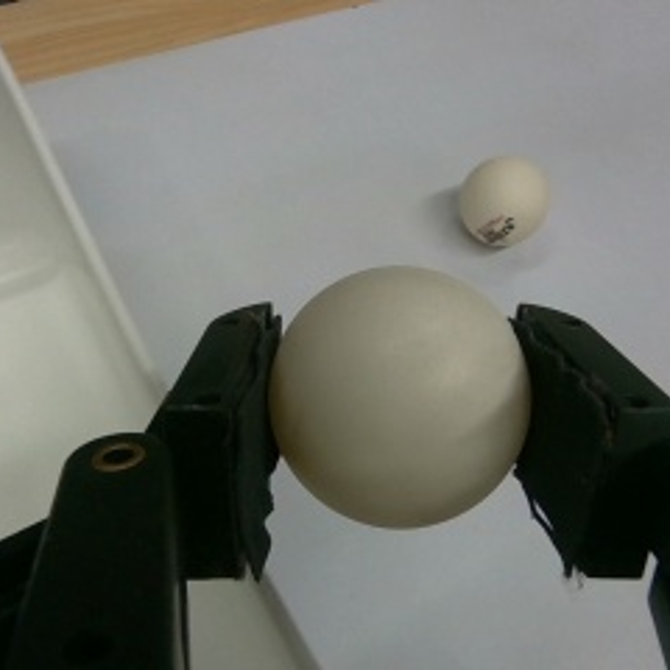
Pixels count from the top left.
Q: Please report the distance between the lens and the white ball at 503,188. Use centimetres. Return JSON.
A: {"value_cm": 26.3}
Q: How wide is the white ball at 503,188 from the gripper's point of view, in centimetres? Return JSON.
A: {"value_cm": 3.9}
